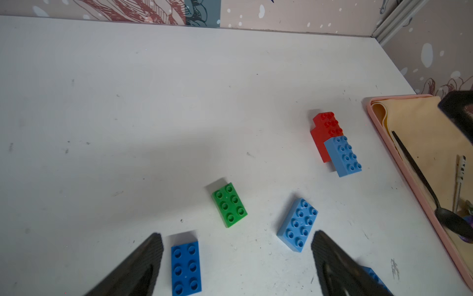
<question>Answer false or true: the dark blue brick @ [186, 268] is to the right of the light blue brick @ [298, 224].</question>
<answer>false</answer>
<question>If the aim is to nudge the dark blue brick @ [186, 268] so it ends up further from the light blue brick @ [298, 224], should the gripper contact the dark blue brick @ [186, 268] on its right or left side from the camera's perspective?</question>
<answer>right</answer>
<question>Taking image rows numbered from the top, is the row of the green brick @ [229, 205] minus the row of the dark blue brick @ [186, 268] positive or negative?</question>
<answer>negative</answer>
